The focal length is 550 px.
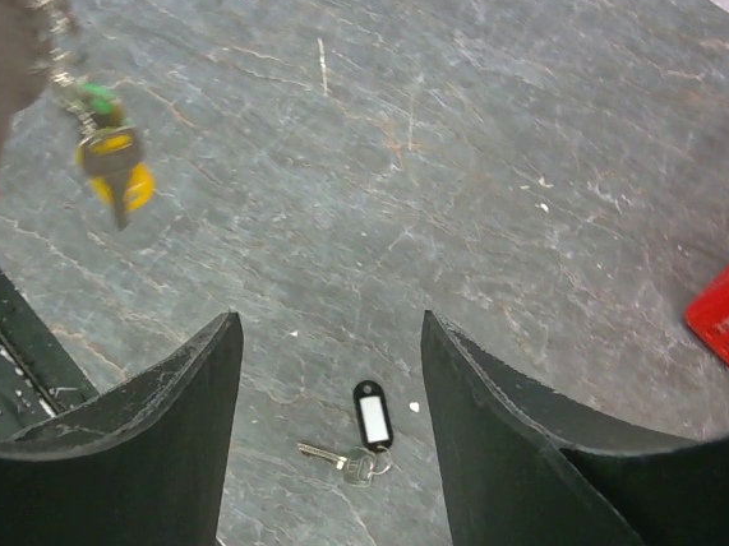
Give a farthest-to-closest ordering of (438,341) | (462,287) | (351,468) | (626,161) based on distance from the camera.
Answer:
(626,161) → (462,287) → (351,468) → (438,341)

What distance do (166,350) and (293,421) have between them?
0.10m

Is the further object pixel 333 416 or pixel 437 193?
pixel 437 193

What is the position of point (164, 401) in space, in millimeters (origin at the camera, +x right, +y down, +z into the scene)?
(-33, 21, 88)

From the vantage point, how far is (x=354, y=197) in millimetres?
446

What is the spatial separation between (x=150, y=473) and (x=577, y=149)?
49.3cm

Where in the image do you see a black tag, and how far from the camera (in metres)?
(372,417), 0.377 metres

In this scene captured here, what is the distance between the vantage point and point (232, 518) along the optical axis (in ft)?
1.13

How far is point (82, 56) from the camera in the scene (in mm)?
465

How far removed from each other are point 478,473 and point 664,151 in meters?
0.51

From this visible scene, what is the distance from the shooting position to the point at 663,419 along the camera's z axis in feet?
1.34

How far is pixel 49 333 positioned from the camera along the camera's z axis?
0.38 metres

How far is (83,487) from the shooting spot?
0.184 feet

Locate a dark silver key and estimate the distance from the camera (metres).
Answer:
(341, 463), 0.364 metres

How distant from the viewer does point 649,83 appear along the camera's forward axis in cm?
53.9

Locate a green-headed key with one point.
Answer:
[96,97]

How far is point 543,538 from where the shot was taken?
6.7 centimetres

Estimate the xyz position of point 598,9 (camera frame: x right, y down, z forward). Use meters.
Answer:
(0.241, -0.273, 0.571)

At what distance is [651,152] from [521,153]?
0.12 meters

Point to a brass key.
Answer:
(119,175)

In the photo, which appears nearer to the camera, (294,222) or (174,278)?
(174,278)
